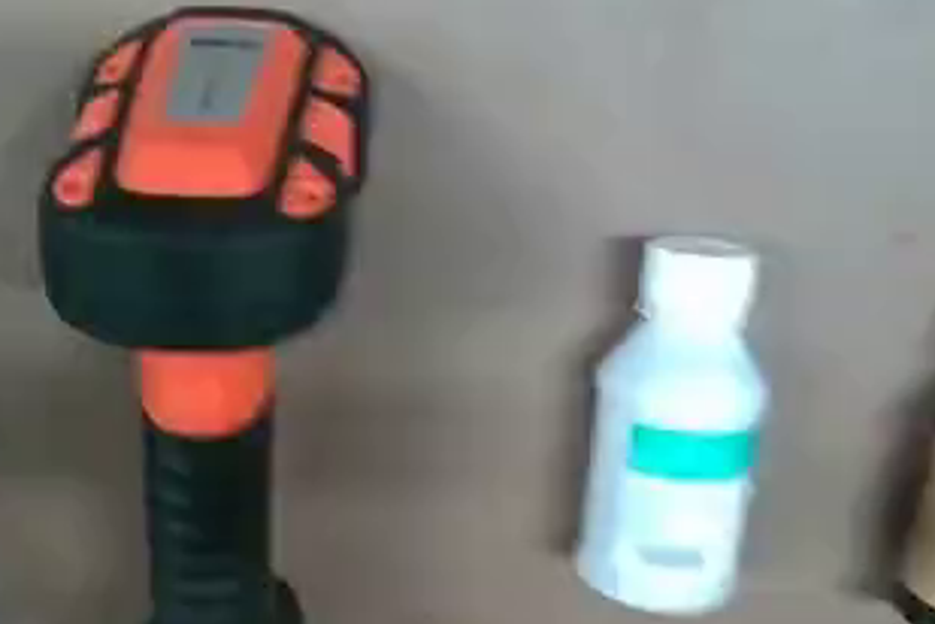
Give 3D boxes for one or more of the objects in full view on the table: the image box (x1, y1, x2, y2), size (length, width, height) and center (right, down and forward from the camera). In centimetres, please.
1. white plastic bottle: [578, 236, 769, 615], [10.0, 4.3, 4.4], [5.6, 2.8, 33.2] cm

